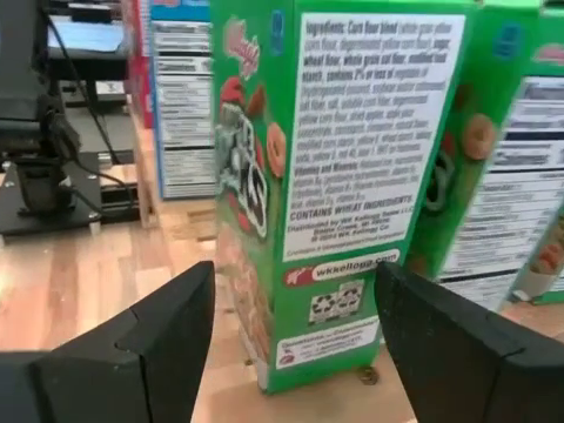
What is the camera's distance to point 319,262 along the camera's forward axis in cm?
10.2

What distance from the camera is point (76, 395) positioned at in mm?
41

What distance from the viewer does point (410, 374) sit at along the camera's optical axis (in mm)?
86

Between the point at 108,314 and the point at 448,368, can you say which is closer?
the point at 448,368

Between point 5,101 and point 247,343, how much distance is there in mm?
394

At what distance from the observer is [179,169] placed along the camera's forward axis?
0.226 m

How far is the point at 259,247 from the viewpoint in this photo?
10.4 cm

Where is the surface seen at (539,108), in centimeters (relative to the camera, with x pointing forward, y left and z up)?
(10.0, -6.6, 2.6)

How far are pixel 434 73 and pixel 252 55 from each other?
0.041 m

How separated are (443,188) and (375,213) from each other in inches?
1.21

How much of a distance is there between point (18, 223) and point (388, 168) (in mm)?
486

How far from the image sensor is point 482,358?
2.45 inches

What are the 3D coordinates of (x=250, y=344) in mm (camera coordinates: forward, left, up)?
(133, 11, -47)

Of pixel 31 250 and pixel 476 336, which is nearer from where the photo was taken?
pixel 476 336

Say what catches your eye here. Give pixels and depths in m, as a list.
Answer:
- green box (334, 176): 0.090 m

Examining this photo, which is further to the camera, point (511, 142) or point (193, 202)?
point (193, 202)

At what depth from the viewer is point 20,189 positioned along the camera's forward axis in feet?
1.601

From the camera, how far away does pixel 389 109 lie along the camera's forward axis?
0.281 ft
